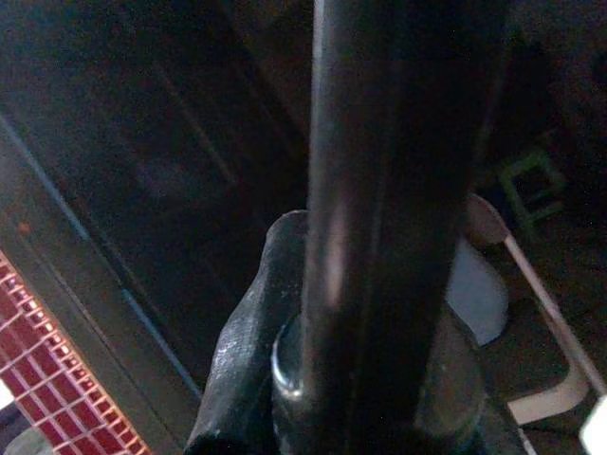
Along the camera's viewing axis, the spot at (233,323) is 6.7 centimeters out.
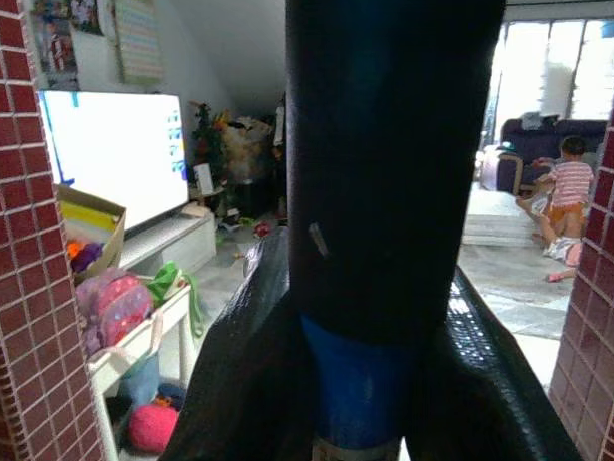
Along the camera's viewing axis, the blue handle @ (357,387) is 6.3 centimeters out.
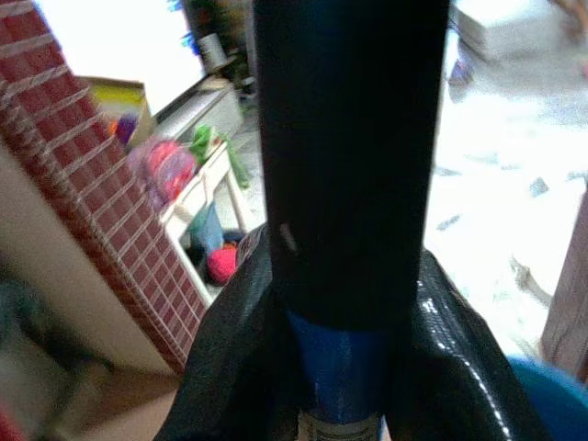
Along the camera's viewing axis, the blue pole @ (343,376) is 6.4 centimeters out.
